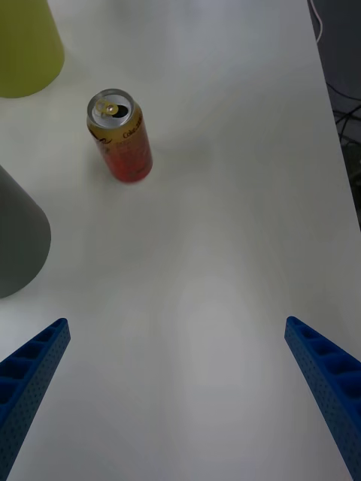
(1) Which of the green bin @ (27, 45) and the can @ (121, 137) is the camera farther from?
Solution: green bin
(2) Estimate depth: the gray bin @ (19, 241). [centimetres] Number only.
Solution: 33.9
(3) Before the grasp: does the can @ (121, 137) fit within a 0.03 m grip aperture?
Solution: No
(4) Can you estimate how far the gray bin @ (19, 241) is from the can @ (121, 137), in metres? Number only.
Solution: 0.168
